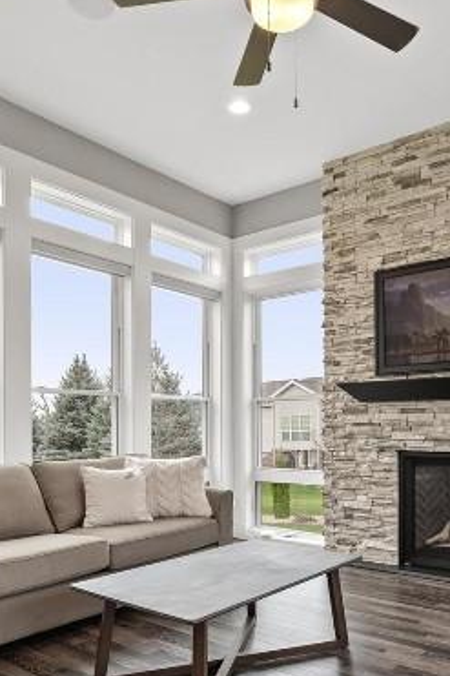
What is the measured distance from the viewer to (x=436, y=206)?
14.9ft

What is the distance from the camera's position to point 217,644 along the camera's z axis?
2760 mm

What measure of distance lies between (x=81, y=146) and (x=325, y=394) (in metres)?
2.69

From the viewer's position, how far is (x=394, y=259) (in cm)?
473

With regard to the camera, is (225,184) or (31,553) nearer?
(31,553)

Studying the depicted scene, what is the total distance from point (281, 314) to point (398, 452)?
1.93m

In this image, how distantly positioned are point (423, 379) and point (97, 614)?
2.72 metres

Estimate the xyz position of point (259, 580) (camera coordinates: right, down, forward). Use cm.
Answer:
(15, 106, 244)

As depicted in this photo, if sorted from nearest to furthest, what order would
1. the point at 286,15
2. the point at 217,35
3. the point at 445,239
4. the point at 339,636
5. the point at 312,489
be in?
1. the point at 286,15
2. the point at 339,636
3. the point at 217,35
4. the point at 445,239
5. the point at 312,489

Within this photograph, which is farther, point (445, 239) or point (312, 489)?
point (312, 489)

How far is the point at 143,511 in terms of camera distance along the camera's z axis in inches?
154

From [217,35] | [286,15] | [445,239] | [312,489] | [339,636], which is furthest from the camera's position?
[312,489]

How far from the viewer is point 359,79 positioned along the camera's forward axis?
156 inches

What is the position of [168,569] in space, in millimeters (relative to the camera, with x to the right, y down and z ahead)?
(-264, 1092, 2655)

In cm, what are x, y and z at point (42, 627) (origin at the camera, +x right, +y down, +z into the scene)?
(-94, 150, 290)

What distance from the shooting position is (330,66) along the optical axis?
3.83 metres

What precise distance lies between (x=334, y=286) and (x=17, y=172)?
8.31ft

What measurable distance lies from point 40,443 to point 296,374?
244cm

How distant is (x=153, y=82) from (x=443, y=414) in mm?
2943

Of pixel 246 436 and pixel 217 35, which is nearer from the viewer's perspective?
pixel 217 35

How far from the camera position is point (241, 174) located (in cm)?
544

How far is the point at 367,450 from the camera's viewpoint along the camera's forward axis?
4638mm

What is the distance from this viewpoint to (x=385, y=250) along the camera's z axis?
479 centimetres
